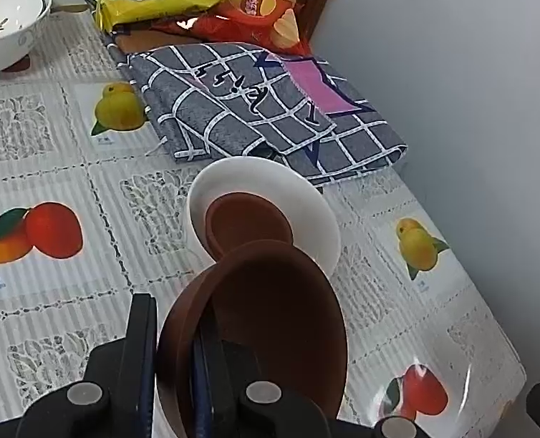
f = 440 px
> Camera-to-brown bowl at (268, 329) range?
138 mm
> Estimate the true distance between the brown bowl at (268, 329) and the white bowl at (309, 211).
224 mm
> Estimate depth: the white bowl at (309, 211).
356 mm
> Estimate the distance that separates the spot at pixel (35, 38) and the spot at pixel (137, 38).
144 mm
> Which is the more distant of the spot at pixel (509, 197) and the spot at pixel (76, 104)?
the spot at pixel (509, 197)
> what is distance of the spot at pixel (304, 134) to the camera
446 mm
> depth check: the spot at pixel (128, 68) beyond the spot at pixel (35, 38)? Return a boolean.
true
> Give an estimate of the distance between the spot at pixel (76, 104) and the spot at pixel (509, 197).
534 mm
